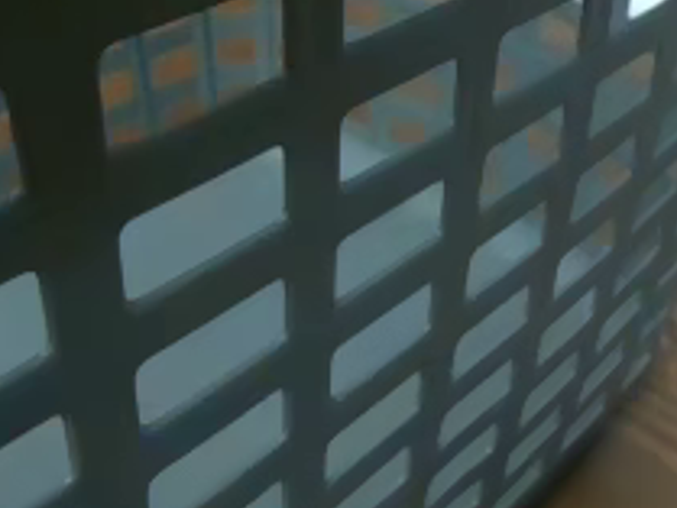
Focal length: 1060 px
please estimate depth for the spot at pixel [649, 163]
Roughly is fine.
24 cm
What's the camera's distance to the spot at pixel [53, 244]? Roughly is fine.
12 cm
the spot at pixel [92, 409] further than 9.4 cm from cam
Yes
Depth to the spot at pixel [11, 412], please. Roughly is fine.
13 cm
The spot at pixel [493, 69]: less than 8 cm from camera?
No
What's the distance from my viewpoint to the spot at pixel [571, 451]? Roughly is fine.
33 cm
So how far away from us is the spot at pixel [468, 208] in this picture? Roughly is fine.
19 cm
